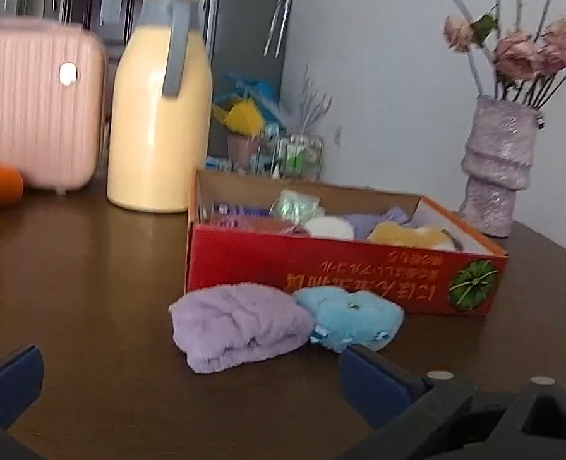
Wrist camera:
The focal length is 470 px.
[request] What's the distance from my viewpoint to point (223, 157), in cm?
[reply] 321.6 cm
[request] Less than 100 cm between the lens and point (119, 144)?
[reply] Yes
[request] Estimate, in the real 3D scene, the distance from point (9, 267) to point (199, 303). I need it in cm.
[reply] 21.8 cm
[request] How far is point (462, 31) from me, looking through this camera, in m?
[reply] 0.758 m
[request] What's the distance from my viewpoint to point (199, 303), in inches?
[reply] 12.7 in
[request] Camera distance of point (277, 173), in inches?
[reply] 91.0 in
